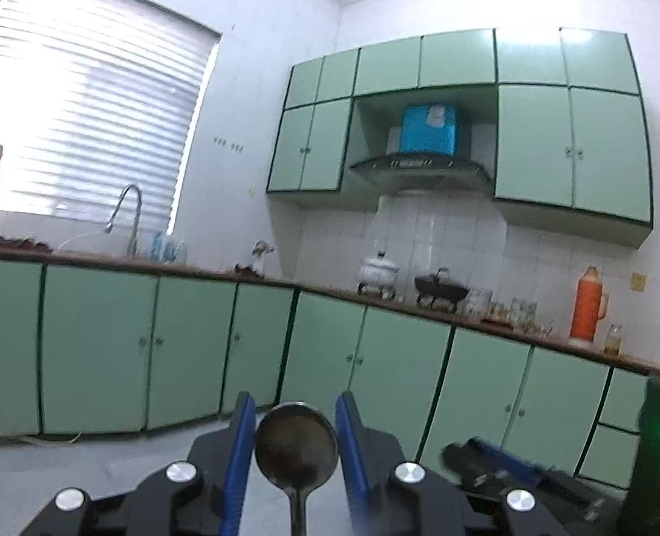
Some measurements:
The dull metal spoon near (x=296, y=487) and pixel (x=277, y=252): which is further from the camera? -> pixel (x=277, y=252)
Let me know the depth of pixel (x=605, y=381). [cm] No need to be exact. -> 109
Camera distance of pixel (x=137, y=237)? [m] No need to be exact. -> 1.86
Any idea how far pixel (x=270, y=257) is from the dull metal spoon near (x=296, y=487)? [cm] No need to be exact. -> 259
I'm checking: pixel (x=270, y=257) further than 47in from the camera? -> Yes
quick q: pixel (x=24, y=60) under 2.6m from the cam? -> Yes
